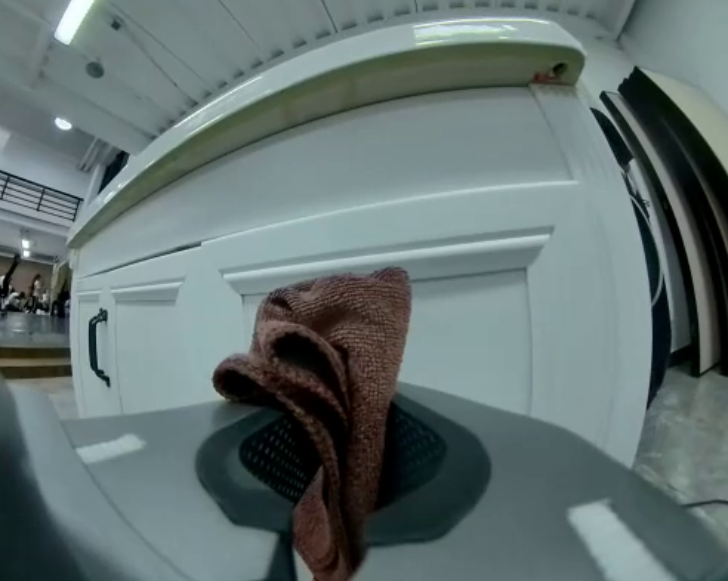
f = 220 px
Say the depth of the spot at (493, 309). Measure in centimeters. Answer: 12.1 centimeters
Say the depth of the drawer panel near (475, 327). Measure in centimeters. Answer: 12.3 centimeters
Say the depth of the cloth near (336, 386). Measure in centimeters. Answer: 8.0 centimeters
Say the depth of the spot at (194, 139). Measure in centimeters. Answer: 15.8 centimeters
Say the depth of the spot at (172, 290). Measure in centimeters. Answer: 19.1 centimeters
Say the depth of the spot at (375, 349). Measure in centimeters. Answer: 8.3 centimeters
